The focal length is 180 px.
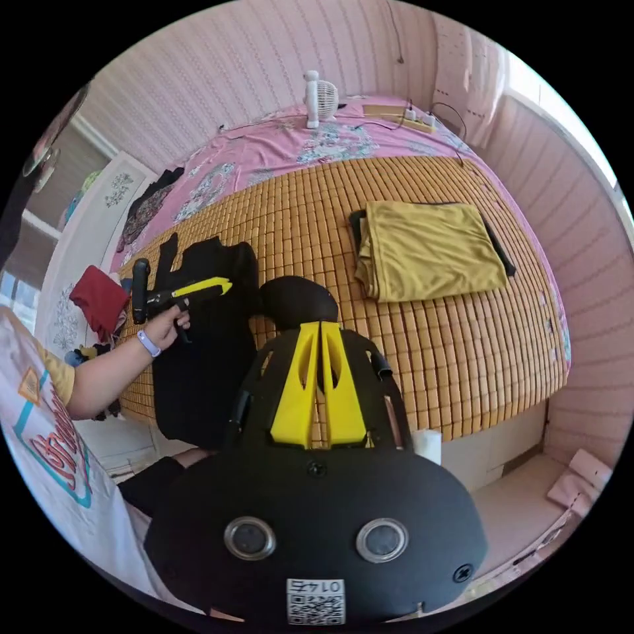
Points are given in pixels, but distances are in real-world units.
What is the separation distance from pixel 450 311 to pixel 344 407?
315mm

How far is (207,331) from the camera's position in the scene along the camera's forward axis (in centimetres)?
38.3

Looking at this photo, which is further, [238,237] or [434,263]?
[238,237]

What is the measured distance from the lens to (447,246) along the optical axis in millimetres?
278

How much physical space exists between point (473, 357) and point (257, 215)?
1.914 feet

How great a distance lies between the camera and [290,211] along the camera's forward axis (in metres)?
0.412

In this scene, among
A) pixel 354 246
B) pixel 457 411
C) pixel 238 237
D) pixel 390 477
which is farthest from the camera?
pixel 238 237

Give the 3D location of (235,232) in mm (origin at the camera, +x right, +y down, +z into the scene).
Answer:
(-220, -242, 436)

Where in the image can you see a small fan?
[317, 98]

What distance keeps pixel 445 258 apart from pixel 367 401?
33.1 cm

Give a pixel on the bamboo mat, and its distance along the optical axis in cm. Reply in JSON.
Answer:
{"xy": [409, 317], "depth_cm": 29.6}

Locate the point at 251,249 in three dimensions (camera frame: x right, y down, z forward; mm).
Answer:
(-147, -166, 384)

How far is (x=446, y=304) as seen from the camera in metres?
0.283

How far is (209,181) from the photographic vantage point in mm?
572

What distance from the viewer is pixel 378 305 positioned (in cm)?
31.4

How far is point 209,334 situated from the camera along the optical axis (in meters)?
0.380

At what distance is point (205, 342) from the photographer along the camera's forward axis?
37.8 centimetres

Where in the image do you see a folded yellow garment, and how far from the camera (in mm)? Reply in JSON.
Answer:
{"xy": [429, 247], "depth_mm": 288}

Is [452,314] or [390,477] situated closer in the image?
[390,477]

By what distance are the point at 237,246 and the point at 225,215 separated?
0.185 metres
